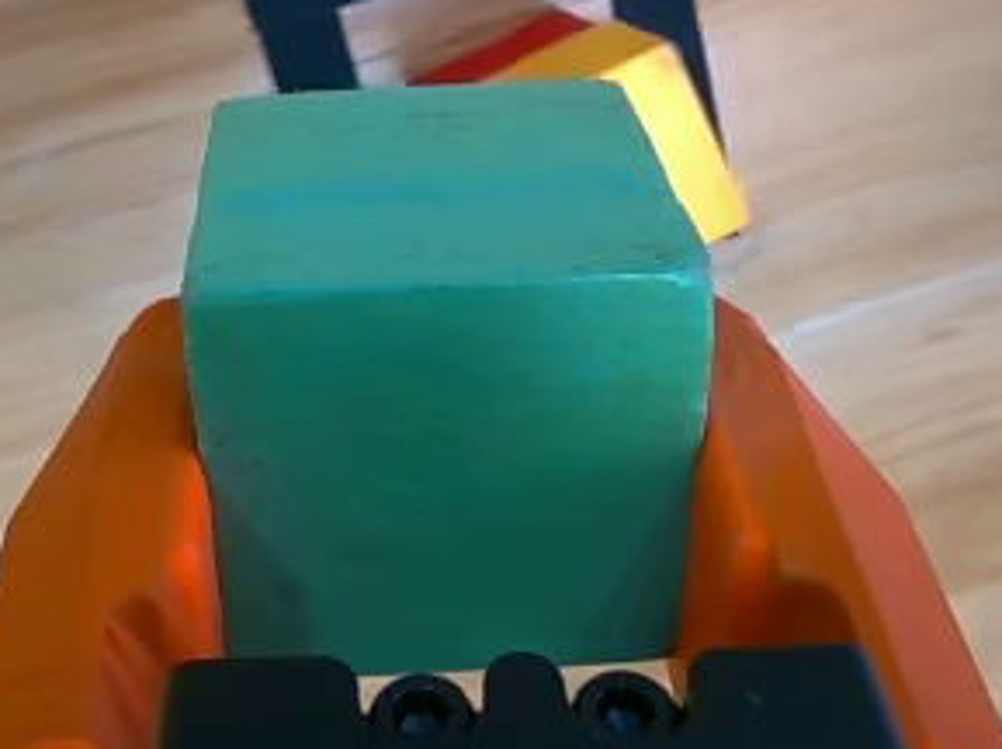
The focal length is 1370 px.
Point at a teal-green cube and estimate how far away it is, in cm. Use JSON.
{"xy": [445, 289], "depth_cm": 10.8}
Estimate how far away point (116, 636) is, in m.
0.10
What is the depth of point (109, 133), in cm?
32.1
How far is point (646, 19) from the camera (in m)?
0.33
